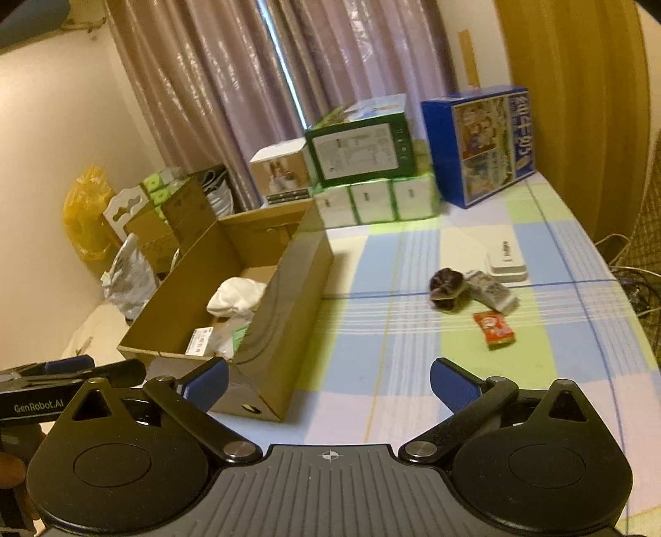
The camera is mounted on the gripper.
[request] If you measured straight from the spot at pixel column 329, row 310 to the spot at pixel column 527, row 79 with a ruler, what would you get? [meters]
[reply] 0.733 m
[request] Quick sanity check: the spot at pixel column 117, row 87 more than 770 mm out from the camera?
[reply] yes
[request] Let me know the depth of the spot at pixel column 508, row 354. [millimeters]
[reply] 332 mm
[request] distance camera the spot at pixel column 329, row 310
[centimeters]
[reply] 49.2 cm
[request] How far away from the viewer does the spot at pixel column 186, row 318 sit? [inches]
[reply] 19.1 in
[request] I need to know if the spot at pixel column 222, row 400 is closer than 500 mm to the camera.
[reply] yes
